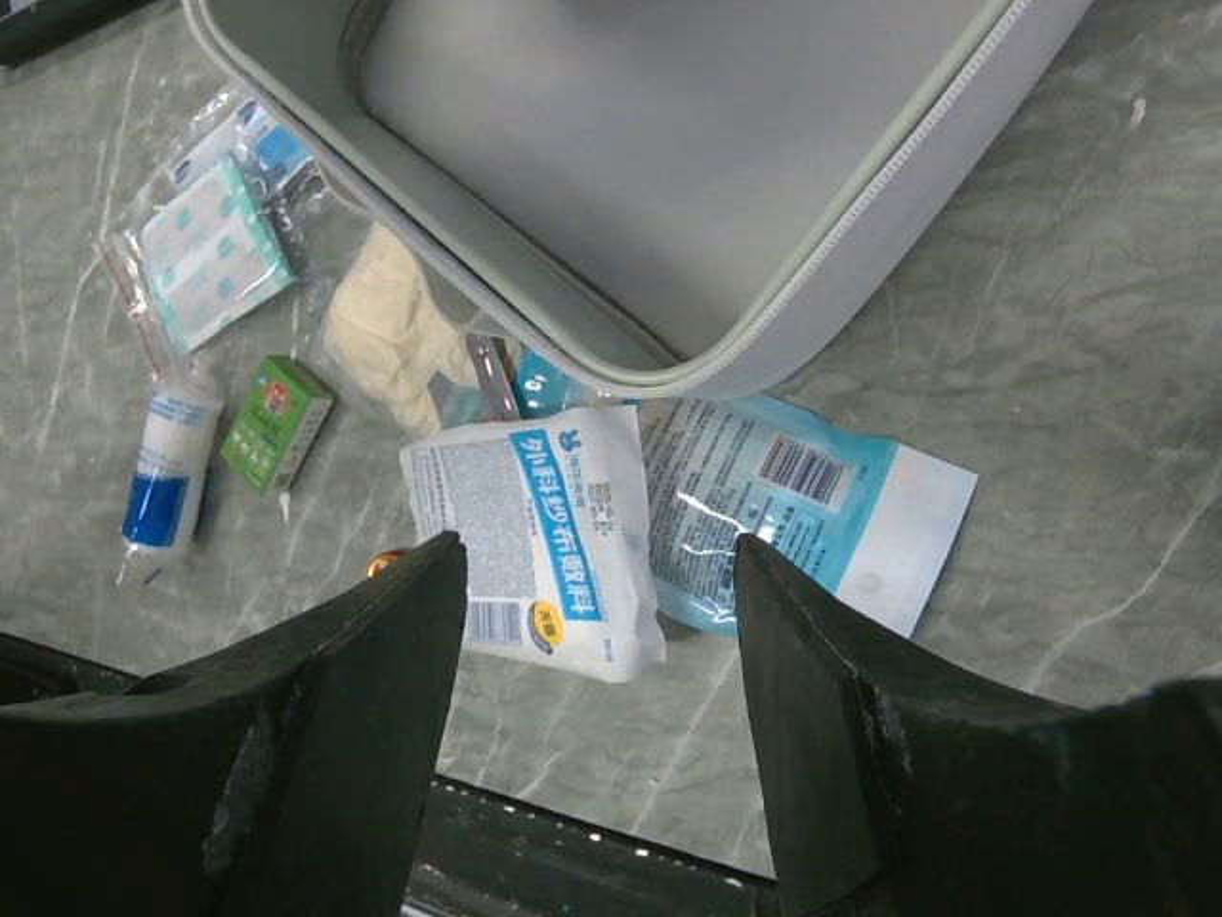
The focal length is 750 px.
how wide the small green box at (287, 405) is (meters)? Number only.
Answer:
0.039
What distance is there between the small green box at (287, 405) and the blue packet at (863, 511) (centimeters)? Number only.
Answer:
25.5
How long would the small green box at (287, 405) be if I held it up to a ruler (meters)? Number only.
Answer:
0.061
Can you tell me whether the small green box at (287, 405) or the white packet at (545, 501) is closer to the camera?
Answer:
white packet
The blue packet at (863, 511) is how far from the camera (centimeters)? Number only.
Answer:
25.3
